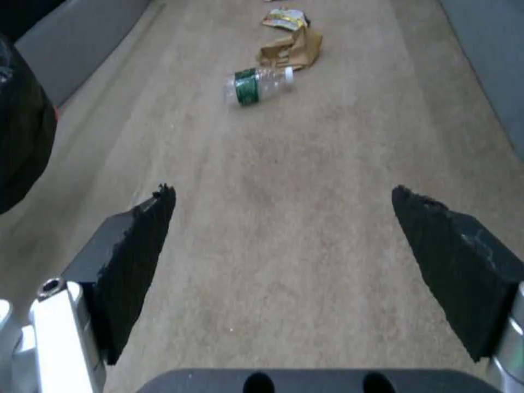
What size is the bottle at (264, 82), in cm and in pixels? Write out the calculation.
Real size ≈ 17.7 cm
Opposite edges: (224, 93), (293, 76)
Size in pixels = √((293 − 224)² + (93 − 76)²) = 71 px
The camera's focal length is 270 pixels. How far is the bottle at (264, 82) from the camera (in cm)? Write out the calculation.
Distance from the camera = focal length × real size / size in pixels = 270 × 17.7 / 71 = 67.3 cm
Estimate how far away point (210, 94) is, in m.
0.764
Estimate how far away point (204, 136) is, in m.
0.666
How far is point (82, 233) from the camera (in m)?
0.586
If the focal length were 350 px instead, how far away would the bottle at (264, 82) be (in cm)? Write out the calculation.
Distance from the camera = focal length × real size / size in pixels = 350 × 17.7 / 71 = 87.3 cm
